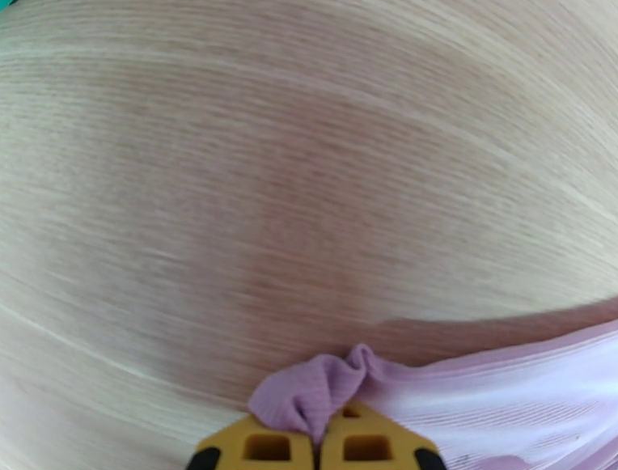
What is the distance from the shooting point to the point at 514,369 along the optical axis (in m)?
0.087

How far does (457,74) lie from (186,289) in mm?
86

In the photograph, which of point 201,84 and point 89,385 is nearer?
point 201,84

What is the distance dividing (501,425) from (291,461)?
0.089 metres

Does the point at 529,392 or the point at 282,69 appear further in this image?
the point at 529,392

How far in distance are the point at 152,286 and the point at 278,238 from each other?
0.036m

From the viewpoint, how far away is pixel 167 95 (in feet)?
0.227

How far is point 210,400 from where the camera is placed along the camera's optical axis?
0.295 feet

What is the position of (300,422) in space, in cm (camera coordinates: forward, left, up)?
(6.9, 0.2, -4.3)

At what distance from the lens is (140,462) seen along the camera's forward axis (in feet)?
0.326

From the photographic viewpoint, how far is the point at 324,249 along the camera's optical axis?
3.12 inches

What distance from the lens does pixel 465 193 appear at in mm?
77

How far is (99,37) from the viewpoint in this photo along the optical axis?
0.064 m

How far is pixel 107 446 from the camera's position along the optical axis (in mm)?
97

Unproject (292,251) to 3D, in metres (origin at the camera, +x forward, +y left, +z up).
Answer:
(0.079, 0.004, -0.004)

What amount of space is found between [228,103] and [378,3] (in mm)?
43

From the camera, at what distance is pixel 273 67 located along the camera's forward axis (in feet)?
0.226

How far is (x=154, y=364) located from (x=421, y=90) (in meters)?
0.102

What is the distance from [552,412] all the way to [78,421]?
19.5 centimetres

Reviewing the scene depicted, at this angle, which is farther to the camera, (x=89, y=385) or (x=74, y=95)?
(x=89, y=385)

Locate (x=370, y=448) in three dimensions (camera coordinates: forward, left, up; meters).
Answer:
(0.068, -0.015, -0.051)
